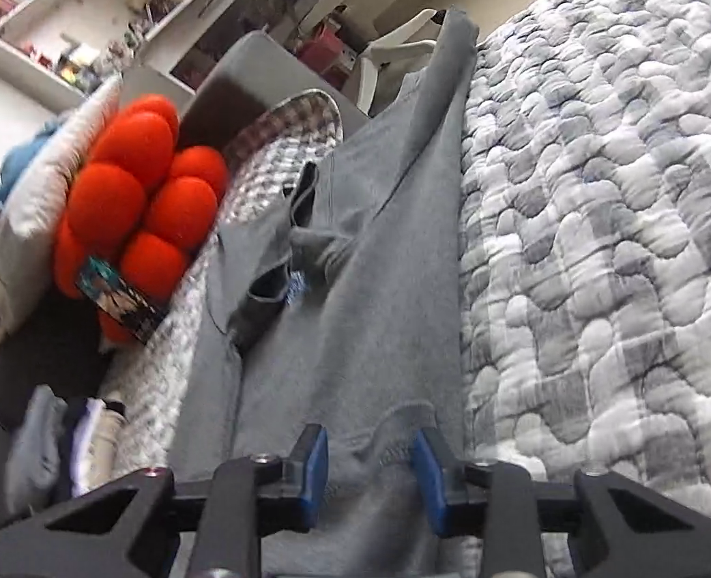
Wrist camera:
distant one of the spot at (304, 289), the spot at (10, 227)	spot at (10, 227)
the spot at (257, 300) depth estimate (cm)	35.3
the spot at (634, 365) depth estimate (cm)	13.6
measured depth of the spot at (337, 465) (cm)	20.7
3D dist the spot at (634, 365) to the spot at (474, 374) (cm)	6.6
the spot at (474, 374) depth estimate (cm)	18.9
